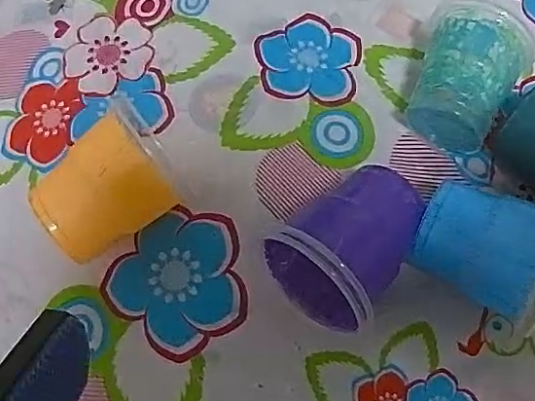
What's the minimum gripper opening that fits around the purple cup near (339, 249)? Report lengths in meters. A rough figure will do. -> My estimate is 0.06 m.
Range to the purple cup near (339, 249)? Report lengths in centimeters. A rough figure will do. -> Roughly 28 cm from the viewpoint.
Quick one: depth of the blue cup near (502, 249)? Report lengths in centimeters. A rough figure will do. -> The camera is 30 cm from the blue cup near (502, 249).
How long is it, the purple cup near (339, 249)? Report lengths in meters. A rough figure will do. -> About 0.09 m, I think.
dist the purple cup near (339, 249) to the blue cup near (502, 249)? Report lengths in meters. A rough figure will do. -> I'd say 0.09 m.
